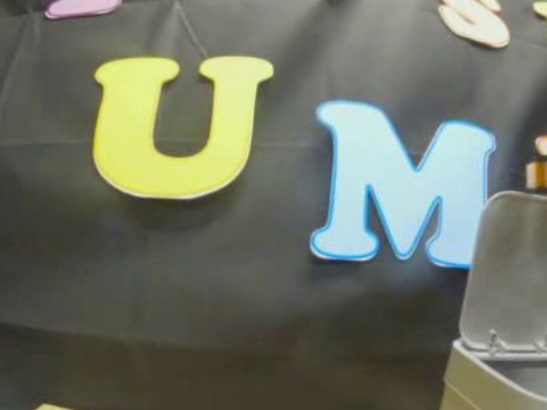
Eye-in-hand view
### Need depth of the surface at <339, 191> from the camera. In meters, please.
That's 0.725 meters.

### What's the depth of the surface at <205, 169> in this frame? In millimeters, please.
The camera is 733 millimeters from the surface at <205, 169>.

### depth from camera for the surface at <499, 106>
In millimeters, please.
I'd say 774 millimeters.

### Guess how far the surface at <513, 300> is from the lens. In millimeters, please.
458 millimeters.

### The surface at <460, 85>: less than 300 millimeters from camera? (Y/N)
N

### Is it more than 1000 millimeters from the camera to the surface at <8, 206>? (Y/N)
N

